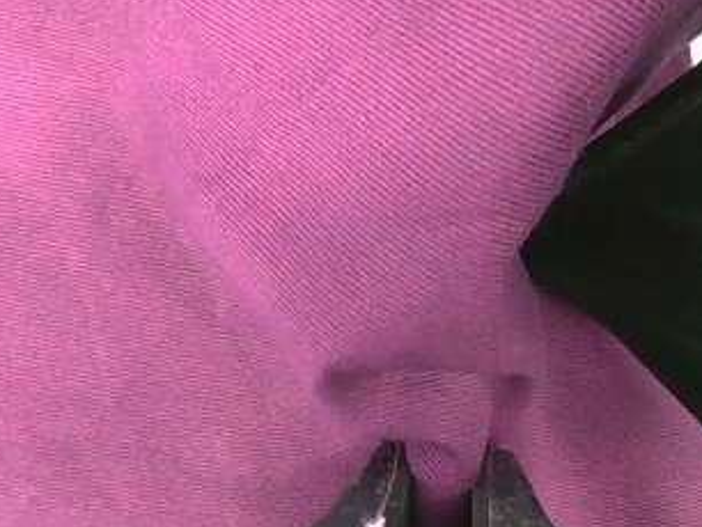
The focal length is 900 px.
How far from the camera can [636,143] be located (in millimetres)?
123

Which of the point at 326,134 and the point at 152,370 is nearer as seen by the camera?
the point at 326,134

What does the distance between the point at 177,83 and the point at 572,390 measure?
7.1cm

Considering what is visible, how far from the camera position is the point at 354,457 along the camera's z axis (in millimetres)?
129

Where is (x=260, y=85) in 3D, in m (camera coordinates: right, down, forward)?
(-0.010, -0.020, 0.110)

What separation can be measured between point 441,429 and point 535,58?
50 millimetres

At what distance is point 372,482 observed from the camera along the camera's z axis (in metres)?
0.12

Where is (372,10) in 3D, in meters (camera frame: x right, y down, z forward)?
(0.003, -0.027, 0.102)

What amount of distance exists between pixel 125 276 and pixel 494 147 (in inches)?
2.37

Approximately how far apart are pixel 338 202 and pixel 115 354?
0.155 ft

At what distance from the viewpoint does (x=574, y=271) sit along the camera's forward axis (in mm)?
143

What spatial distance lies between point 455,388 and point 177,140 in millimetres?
47

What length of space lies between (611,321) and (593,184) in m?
0.02

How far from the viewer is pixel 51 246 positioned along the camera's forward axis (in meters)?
0.14

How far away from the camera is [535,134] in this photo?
10.0cm

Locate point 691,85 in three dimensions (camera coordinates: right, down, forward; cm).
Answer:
(4.3, -2.3, 11.1)

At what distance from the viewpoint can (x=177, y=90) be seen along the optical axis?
0.12 meters

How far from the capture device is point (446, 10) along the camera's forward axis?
0.323ft

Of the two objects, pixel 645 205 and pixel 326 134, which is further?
pixel 645 205

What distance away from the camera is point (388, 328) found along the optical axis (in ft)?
0.37
